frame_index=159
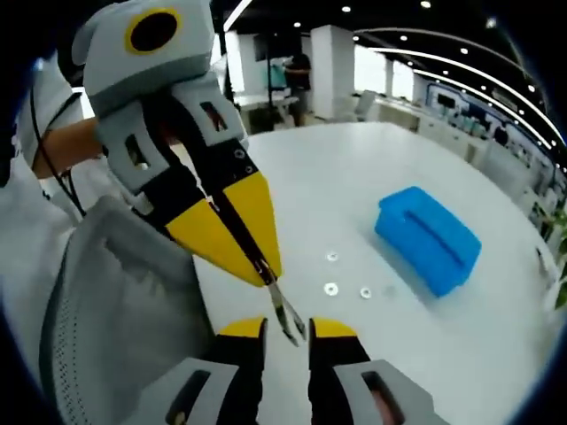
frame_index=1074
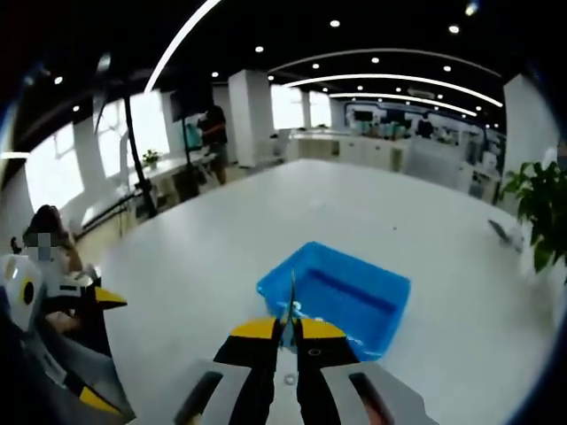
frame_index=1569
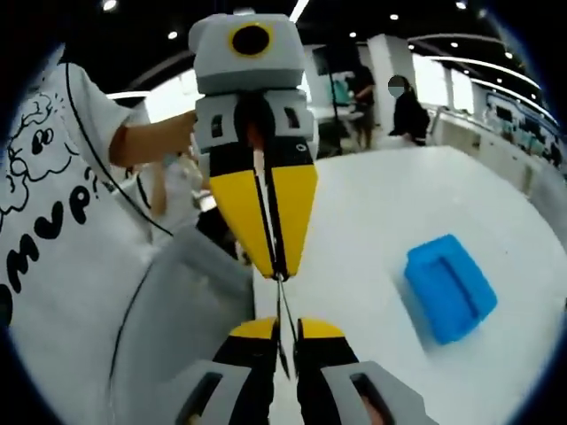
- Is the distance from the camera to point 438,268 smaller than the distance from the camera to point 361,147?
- Yes.
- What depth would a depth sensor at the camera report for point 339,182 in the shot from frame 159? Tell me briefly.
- Roughly 38.1 cm from the viewpoint.
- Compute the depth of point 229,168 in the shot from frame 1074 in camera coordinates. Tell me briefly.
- 420.4 cm.
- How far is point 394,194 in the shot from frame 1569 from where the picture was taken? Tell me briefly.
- About 46.4 cm.
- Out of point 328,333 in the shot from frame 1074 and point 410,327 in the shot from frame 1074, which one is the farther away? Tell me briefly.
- Looks like point 410,327 in the shot from frame 1074.
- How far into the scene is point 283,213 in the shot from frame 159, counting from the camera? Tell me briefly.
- Looks like 31.4 cm.
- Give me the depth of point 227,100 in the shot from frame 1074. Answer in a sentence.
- It's 359.9 cm away.
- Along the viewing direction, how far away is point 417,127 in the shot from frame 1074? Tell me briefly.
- 338.8 cm, roughly.
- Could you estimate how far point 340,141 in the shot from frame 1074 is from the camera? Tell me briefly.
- Roughly 240.2 cm from the viewpoint.
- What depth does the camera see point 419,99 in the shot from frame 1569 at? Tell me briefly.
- Close to 270.8 cm.
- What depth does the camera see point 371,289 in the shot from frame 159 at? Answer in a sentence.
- It's about 20.8 cm away.
